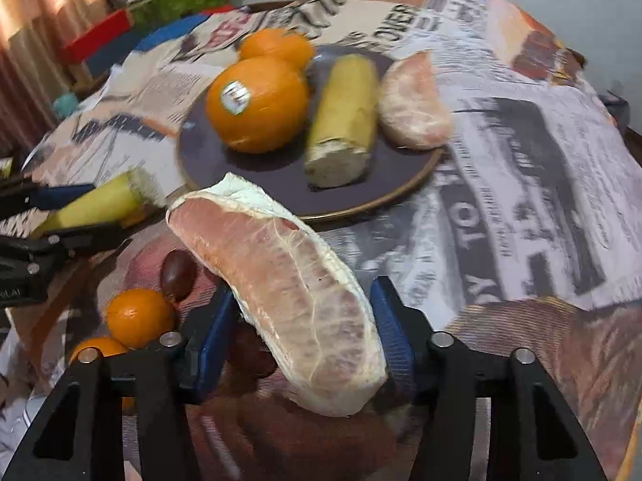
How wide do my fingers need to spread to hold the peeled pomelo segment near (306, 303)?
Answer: 3.7 cm
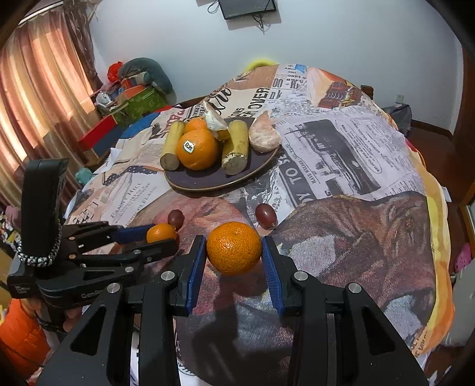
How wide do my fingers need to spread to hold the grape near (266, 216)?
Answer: 2.0 cm
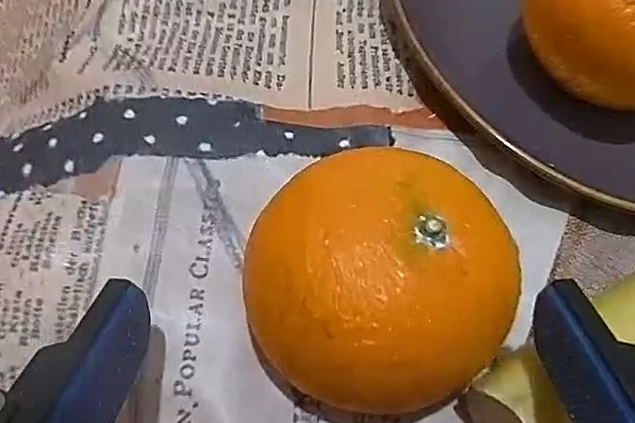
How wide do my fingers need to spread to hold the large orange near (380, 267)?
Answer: 5.9 cm
